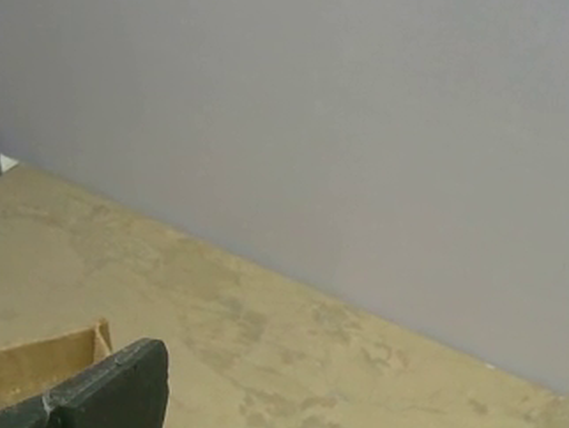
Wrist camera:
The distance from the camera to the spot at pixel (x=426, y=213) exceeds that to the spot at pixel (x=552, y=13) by 15.4cm.
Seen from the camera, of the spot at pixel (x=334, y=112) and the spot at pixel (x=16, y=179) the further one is the spot at pixel (x=16, y=179).
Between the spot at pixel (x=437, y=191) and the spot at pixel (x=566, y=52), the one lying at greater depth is the spot at pixel (x=437, y=191).
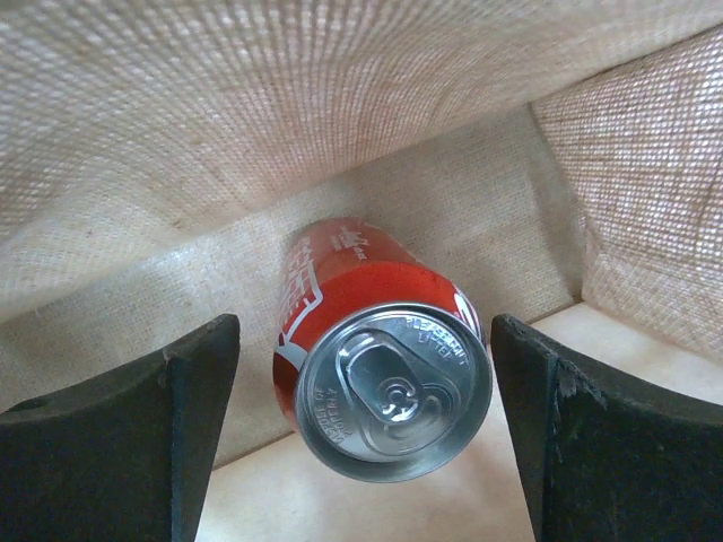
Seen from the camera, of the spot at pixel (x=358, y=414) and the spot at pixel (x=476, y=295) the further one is the spot at pixel (x=476, y=295).
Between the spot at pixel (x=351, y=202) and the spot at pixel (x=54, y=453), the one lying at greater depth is the spot at pixel (x=351, y=202).
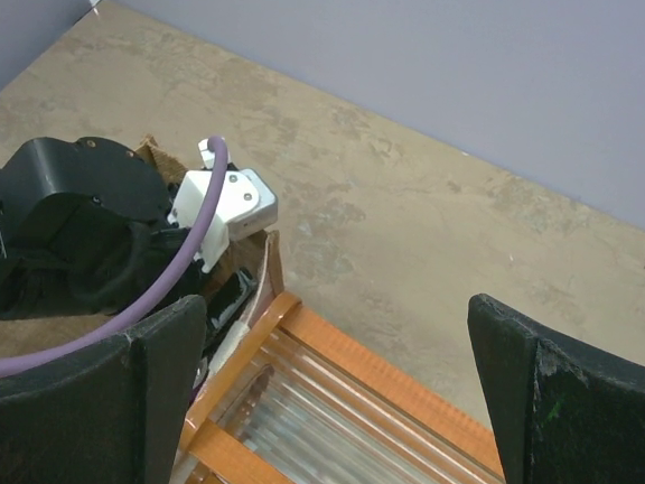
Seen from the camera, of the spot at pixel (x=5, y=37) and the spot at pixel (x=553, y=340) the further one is the spot at pixel (x=5, y=37).
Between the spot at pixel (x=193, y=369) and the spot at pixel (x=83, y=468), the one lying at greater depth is the spot at pixel (x=193, y=369).
